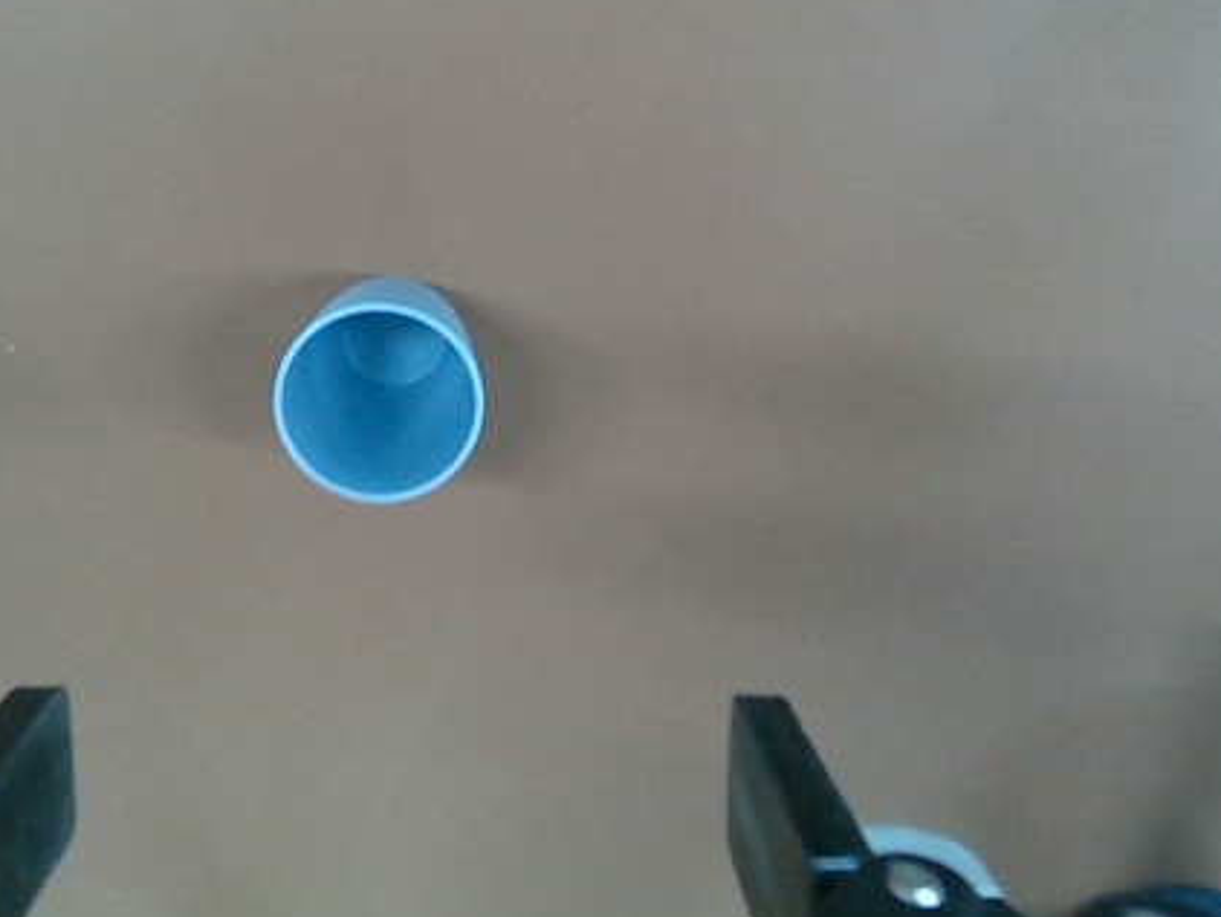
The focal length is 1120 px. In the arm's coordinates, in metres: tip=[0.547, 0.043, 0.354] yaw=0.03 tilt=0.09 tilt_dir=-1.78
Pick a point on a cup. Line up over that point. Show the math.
Cup: pixel (377, 394)
Where the gripper would land: (464, 328)
Error right in the image ~ -0.043 m
Error up in the image ~ -0.049 m
Image right, in the arm's axes = (cos(yaw), sin(yaw)) = (cos(0.03), sin(0.03)) = (1.000, 0.030)
Image up, in the arm's axes = (-sin(yaw), cos(yaw)) = (-0.030, 1.000)
Move = error right * image right + error up * image up = -0.043 * (1.000, 0.030) + (-0.049) * (-0.030, 1.000) = (-0.042, -0.050) m
Target = tip + move = (0.547, 0.043) + (-0.042, -0.050) = (0.505, -0.007) m
Distance to move = sqrt((-0.042)**2 + (-0.050)**2) = 0.065 m
Lined up before moving (within 0.02 m)? 0.065 >= 0.02, so no
